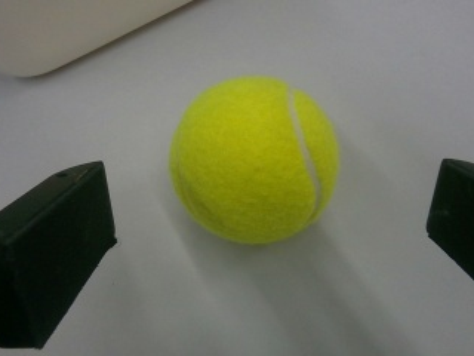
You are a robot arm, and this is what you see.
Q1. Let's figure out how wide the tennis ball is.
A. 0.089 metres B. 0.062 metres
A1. B

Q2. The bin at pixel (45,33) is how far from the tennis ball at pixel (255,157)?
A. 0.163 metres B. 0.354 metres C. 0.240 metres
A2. A

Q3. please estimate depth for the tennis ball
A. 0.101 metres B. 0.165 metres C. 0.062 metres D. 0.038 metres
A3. A

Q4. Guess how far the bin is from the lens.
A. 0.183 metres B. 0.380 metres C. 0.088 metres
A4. A

